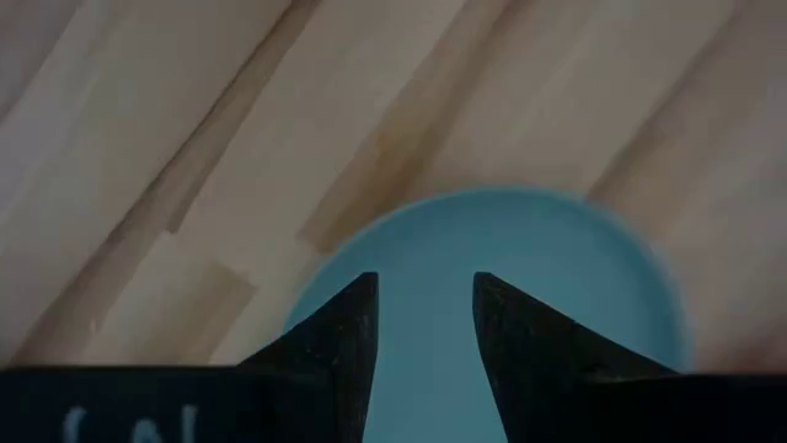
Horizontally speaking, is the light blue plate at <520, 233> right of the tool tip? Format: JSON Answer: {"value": true}
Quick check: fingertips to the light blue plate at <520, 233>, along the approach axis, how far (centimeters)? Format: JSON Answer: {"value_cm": 6.8}
